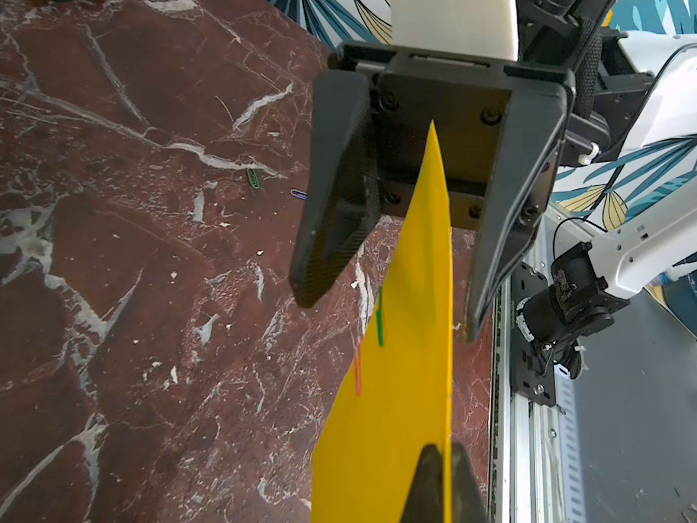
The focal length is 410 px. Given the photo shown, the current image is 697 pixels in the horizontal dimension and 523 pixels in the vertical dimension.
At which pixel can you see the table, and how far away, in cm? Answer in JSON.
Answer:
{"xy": [42, 272], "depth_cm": 35.3}

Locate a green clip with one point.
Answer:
(379, 317)

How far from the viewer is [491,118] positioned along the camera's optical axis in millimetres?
147

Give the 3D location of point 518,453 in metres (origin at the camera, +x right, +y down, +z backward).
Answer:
(0.193, 0.202, -0.454)

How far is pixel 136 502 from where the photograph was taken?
1.034 feet

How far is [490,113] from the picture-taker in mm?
146

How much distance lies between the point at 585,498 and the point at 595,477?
35mm

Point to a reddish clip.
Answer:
(358,368)

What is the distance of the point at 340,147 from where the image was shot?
0.473ft

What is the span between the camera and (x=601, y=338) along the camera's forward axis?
2.032ft

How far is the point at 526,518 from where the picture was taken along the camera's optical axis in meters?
0.422

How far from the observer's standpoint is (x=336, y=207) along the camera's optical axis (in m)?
0.147

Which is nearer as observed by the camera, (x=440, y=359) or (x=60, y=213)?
(x=440, y=359)

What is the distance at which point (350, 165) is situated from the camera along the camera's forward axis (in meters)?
0.152

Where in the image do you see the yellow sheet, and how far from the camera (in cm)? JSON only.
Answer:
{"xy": [396, 432], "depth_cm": 12.5}

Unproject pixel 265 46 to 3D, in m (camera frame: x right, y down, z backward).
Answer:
(-0.108, -0.275, -0.580)

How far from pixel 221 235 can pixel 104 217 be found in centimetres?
8.7

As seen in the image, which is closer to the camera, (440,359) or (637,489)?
(440,359)

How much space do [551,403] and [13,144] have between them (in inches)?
22.92

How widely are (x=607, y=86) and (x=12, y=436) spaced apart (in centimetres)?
40.7

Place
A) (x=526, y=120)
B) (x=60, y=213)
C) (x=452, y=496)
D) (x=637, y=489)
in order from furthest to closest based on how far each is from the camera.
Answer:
(x=637, y=489) → (x=60, y=213) → (x=526, y=120) → (x=452, y=496)
